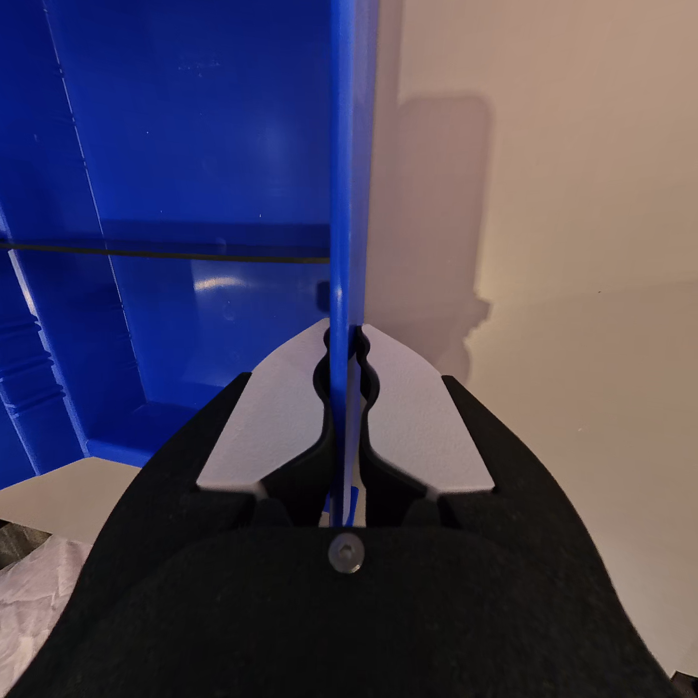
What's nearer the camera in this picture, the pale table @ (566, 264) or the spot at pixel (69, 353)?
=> the pale table @ (566, 264)
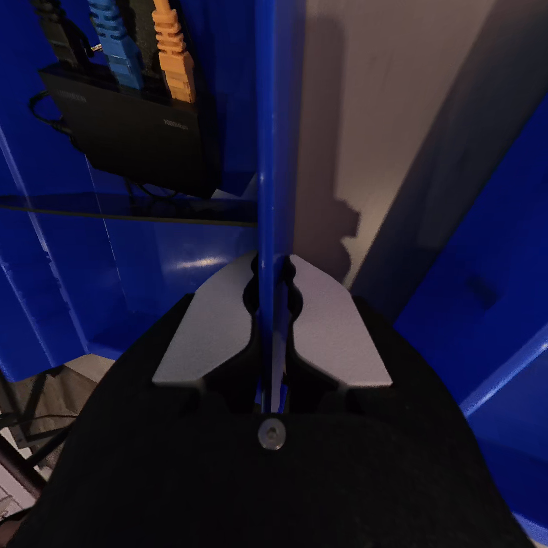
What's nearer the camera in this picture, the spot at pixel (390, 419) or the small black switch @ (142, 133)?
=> the spot at pixel (390, 419)
